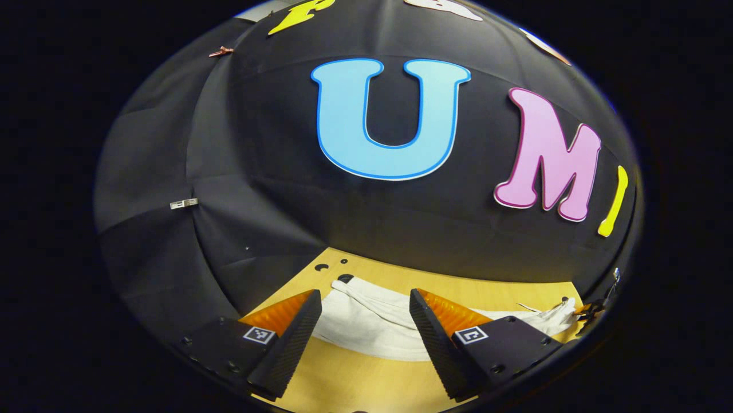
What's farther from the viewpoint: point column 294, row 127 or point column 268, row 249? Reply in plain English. Point column 268, row 249 is deeper.
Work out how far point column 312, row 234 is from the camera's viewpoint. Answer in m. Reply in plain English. Around 0.612 m.
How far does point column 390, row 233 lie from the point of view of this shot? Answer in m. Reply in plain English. Maybe 0.483 m.
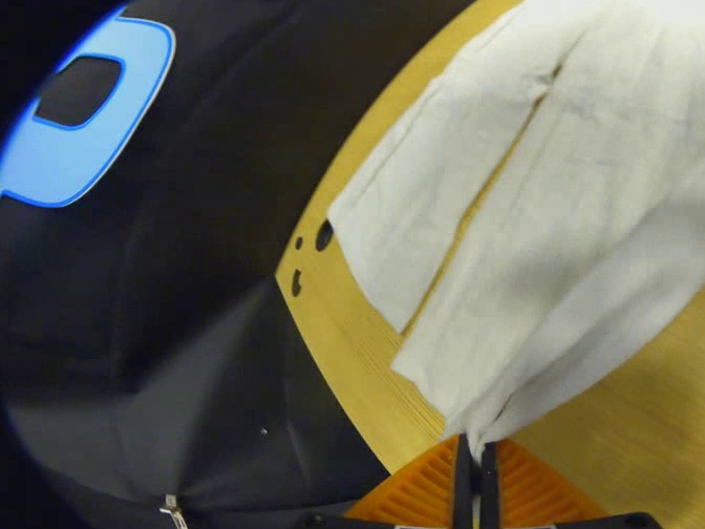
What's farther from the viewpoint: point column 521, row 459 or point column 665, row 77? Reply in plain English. Point column 665, row 77 is deeper.
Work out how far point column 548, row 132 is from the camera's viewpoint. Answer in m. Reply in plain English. Around 0.227 m.
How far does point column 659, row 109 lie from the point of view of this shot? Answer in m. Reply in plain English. Maybe 0.143 m.
